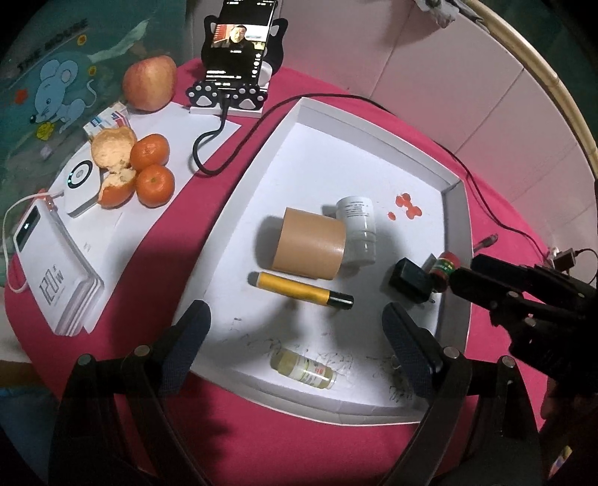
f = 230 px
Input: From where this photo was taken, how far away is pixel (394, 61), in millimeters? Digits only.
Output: 256
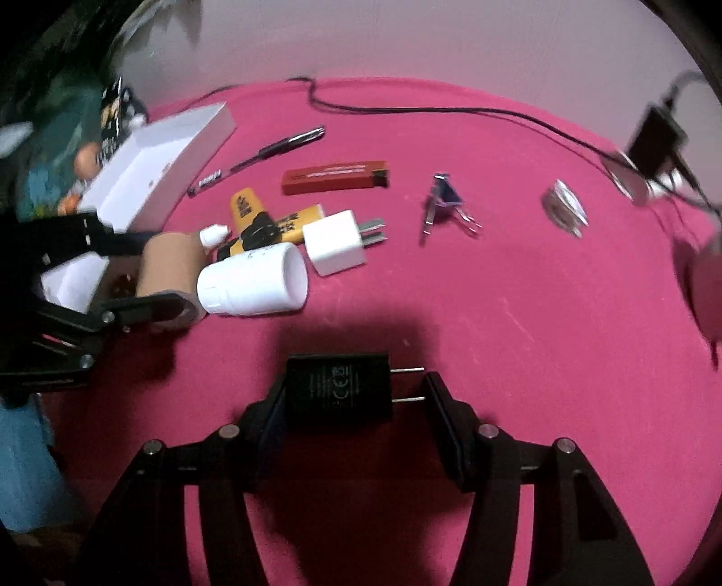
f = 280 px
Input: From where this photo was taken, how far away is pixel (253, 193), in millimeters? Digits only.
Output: 190
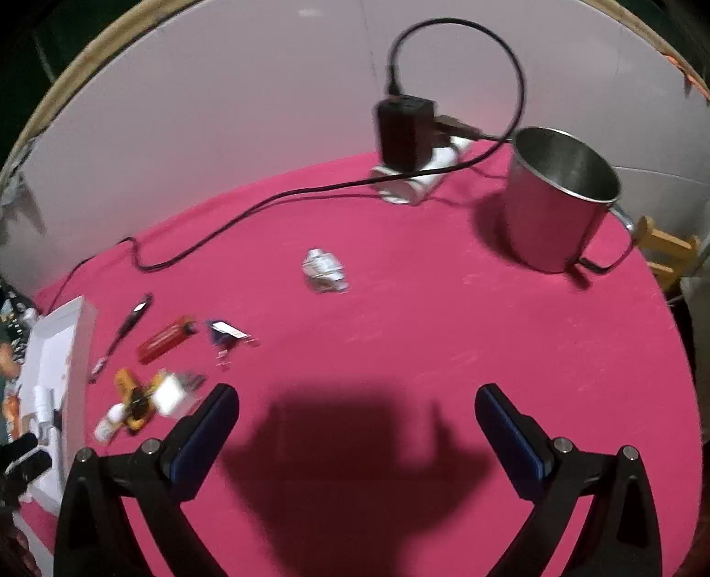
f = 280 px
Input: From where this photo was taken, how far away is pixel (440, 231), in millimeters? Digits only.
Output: 233
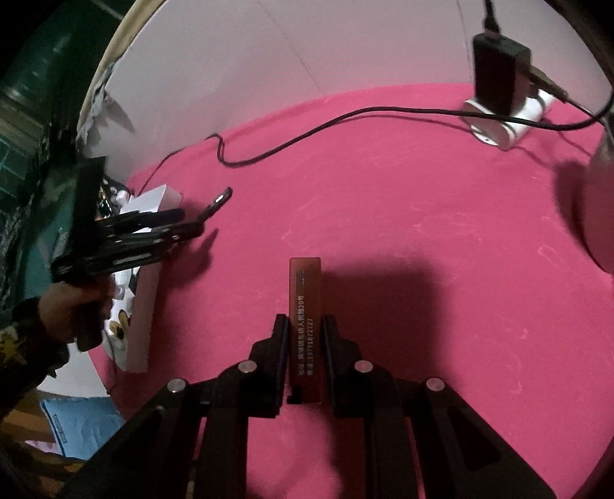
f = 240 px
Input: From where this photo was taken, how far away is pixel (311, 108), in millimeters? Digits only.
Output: 261
